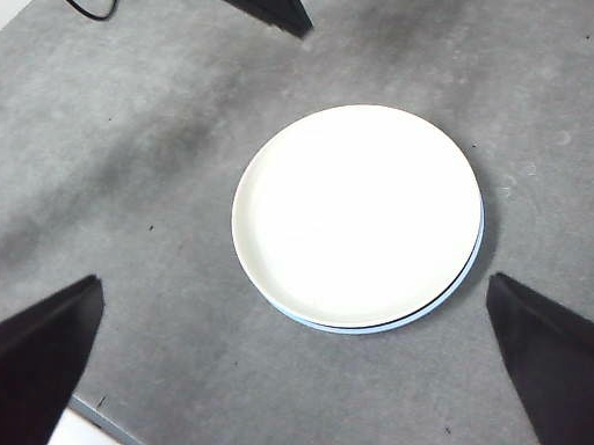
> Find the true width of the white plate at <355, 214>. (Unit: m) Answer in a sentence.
The estimated width of the white plate at <355, 214> is 0.204 m.
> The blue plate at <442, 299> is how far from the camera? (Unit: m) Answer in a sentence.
The depth of the blue plate at <442, 299> is 0.382 m.
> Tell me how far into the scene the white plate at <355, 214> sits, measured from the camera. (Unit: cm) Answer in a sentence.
In camera coordinates, the white plate at <355, 214> has a depth of 45.2 cm.
